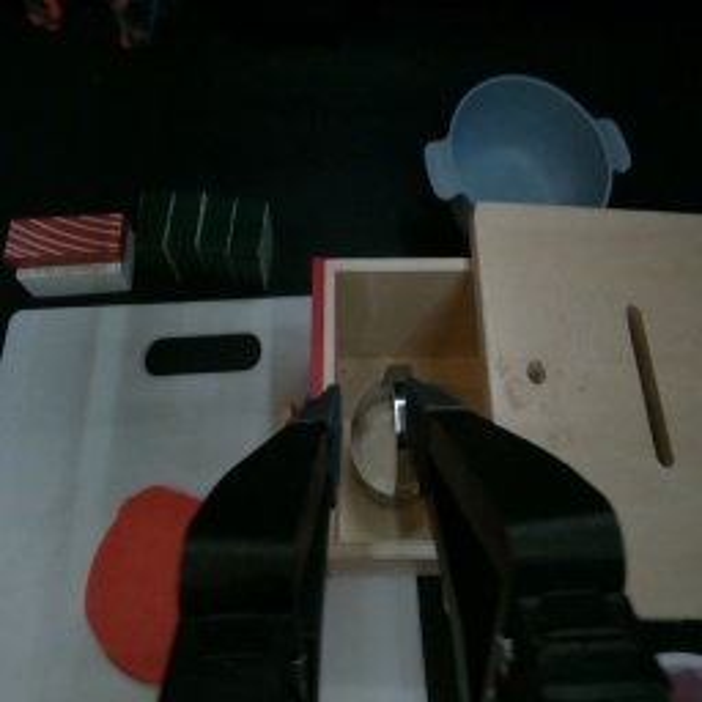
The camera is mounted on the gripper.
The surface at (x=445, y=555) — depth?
approx. 110 millimetres
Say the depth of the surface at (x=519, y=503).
approx. 76 millimetres
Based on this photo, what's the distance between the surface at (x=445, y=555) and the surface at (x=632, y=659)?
approx. 49 millimetres
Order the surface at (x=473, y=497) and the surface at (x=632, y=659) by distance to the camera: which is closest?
the surface at (x=632, y=659)
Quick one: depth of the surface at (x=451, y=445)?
approx. 97 millimetres
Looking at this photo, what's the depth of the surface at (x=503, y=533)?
approx. 73 millimetres
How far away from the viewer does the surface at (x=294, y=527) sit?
approx. 73 millimetres
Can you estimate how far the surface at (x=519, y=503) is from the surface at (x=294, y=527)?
approx. 40 millimetres
